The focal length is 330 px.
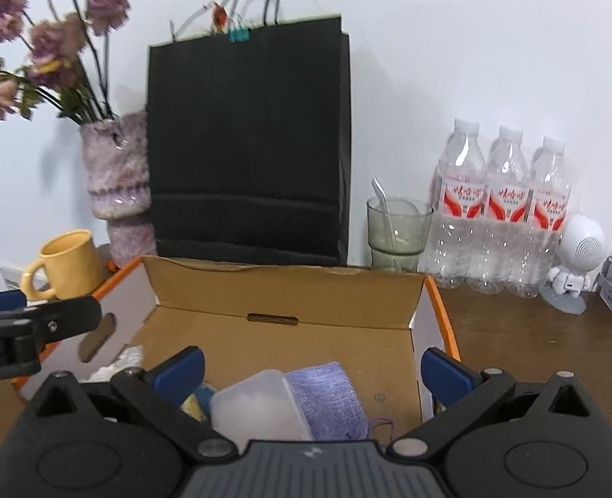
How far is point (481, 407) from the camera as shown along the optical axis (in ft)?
0.211

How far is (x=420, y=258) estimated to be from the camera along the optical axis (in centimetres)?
41.9

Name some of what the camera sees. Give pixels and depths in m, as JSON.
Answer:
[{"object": "purple cloth", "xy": [326, 396], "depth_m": 0.257}, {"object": "box", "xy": [286, 293], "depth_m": 0.354}, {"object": "translucent plastic lid", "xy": [259, 405], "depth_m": 0.204}, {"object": "spoon", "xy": [381, 193], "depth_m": 0.448}]

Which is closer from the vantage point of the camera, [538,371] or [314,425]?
[314,425]

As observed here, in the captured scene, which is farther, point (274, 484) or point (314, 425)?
point (314, 425)

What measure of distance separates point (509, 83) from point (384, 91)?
0.174 meters

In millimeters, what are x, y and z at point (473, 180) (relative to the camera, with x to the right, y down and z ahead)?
(201, -85, 359)

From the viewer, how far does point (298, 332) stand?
350mm

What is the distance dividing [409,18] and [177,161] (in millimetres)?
348

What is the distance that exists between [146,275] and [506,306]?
46.4cm

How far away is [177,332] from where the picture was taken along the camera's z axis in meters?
0.347

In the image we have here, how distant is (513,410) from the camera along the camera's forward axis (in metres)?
0.070

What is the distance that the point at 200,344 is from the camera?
33.0cm

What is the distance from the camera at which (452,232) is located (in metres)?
0.393

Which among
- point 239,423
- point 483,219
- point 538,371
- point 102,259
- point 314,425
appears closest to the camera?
point 239,423

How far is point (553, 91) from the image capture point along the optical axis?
319mm

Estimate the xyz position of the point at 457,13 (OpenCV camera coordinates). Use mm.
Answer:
(191, -309, 317)

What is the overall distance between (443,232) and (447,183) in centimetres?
6.4
